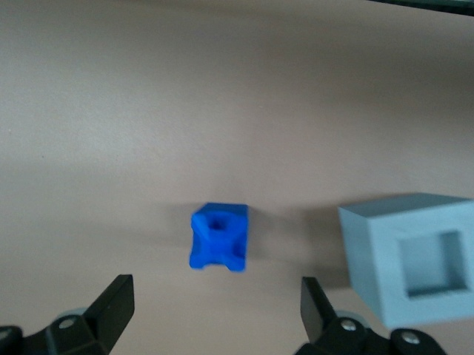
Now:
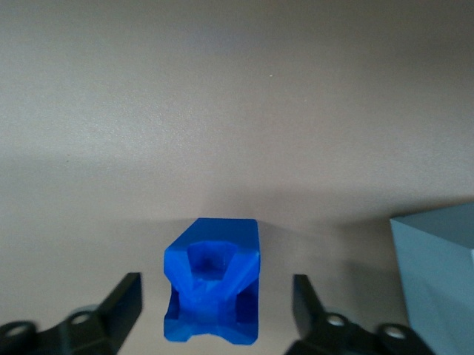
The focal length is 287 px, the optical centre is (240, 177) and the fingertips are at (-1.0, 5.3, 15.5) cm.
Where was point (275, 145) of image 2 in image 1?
[262, 154]
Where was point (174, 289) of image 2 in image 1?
[197, 236]
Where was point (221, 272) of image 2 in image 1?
[226, 228]
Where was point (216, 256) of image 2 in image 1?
[221, 221]
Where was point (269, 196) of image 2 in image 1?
[256, 189]
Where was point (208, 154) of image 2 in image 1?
[216, 158]
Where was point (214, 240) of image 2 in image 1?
[221, 211]
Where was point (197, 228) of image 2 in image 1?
[208, 206]
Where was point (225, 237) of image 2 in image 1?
[227, 210]
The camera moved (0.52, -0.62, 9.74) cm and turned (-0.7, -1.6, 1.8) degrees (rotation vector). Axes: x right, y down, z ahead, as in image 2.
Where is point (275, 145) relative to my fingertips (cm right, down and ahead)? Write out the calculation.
Same point in image 1: (262, 154)
Lens distortion: small
Without the rotation = (262, 154) rotated by (0.7, 1.6, -1.8) degrees = (269, 150)
Shift in x = 269 - 275 = -6 px, too small to triangulate
Depth ≈ 21.1 cm
Right of the camera = (x - centre x) · depth / focal length = (275 - 240) · 21.1 / 287 = 2.6 cm
Down from the camera = (y - centre y) · depth / focal length = (145 - 177) · 21.1 / 287 = -2.4 cm
From the fingertips = (right, down, depth) - fingertips = (2.6, -2.4, 21.1) - (-1.0, 5.3, 15.5) = (3.6, -7.7, 5.6) cm
Between the fingers? no
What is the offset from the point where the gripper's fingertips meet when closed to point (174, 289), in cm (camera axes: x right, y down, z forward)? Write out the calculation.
Same point in image 1: (197, 236)
Lens distortion: small
Without the rotation = (197, 236) rotated by (0.7, 1.6, -1.8) degrees = (207, 233)
Shift in y = 233 - 289 = -56 px
Pixels from centre = 233 - 177 = 56 px
Depth = (focal length · move down - pixels from centre · move ahead) / shift = (287 · (-0.62) - 56 · 9.74) / (-56) = (-177.94 - 545.44) / (-56) = -723.38 / (-56) = 12.9 cm
Right of the camera = (x - centre x) · depth / focal length = (174 - 240) · 12.9 / 287 = -3.0 cm
Down from the camera = (y - centre y) · depth / focal length = (289 - 177) · 12.9 / 287 = 5.0 cm
From the fingertips = (right, down, depth) - fingertips = (-3.0, 5.0, 12.9) - (-1.0, 5.3, 15.5) = (-2.0, -0.3, -2.6) cm
Between the fingers? maybe
